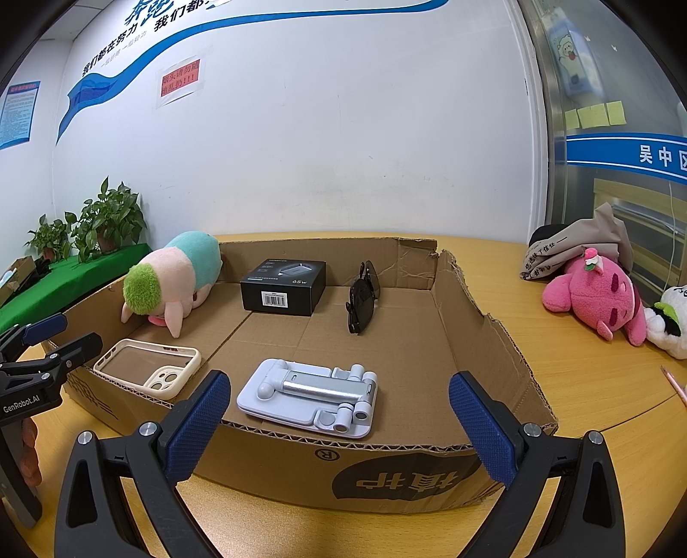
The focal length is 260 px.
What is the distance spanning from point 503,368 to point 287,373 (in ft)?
0.524

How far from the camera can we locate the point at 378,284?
0.383 meters

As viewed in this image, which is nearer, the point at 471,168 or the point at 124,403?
the point at 124,403

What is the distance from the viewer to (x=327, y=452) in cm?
9.2

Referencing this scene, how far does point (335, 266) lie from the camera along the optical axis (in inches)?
16.17

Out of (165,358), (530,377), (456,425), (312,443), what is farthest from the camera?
(165,358)

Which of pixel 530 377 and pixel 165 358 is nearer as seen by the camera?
pixel 530 377

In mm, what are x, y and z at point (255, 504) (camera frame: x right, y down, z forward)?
(-53, 134, 125)

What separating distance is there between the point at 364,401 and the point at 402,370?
7.6 centimetres

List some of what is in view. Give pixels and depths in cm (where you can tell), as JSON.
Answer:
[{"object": "white panda plush", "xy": [670, 317]}, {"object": "white folding phone stand", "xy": [311, 393], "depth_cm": 18.5}, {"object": "grey cloth bag", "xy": [579, 244]}, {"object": "black charger box", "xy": [283, 285], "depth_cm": 32.7}, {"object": "pink plush", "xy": [597, 295]}, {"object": "open cardboard box", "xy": [493, 343], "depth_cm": 16.9}]

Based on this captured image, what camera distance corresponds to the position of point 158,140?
0.793 metres

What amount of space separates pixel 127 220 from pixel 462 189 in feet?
4.299

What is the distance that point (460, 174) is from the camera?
0.721 meters

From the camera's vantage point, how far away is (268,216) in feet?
2.900

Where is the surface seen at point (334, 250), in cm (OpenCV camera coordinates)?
(-0.6, -7.0, 40.5)

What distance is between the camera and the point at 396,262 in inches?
15.56

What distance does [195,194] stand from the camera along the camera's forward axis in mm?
885

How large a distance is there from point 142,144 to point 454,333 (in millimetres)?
1370
